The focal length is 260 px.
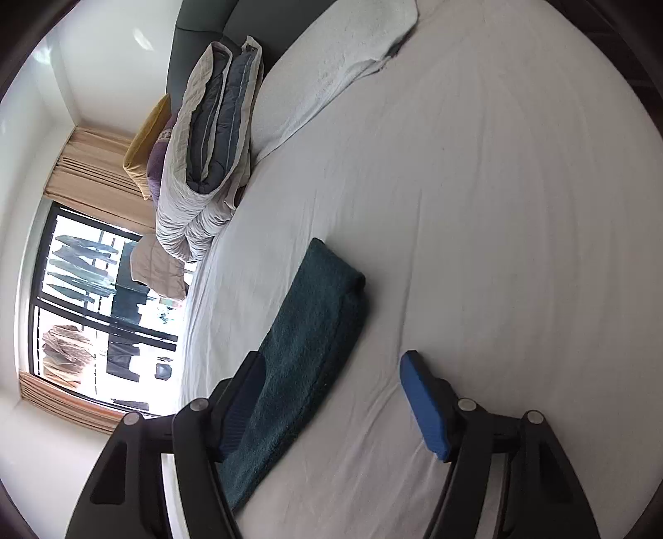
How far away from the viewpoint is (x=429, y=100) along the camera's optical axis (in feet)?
0.52

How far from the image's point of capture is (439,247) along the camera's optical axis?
12.5 centimetres

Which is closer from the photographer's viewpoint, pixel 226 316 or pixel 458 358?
pixel 458 358

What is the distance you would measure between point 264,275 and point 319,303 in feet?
0.52

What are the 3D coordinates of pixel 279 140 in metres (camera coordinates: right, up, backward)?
(-0.129, 0.359, -0.537)

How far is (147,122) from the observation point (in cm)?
66.7

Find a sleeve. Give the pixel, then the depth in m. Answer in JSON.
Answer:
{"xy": [311, 324], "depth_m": 0.185}

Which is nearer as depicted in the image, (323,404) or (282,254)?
(323,404)

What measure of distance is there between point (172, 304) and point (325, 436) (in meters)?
3.60

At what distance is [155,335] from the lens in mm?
1991

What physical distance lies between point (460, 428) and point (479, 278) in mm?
67

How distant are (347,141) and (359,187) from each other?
92mm

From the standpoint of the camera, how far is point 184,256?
116.9 centimetres

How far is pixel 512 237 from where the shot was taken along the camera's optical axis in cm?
9.2

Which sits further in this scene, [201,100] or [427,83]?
[201,100]

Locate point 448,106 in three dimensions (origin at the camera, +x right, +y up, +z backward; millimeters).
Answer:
(86, 135, -139)

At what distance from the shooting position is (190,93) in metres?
0.55

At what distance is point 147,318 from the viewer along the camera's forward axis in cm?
267.7
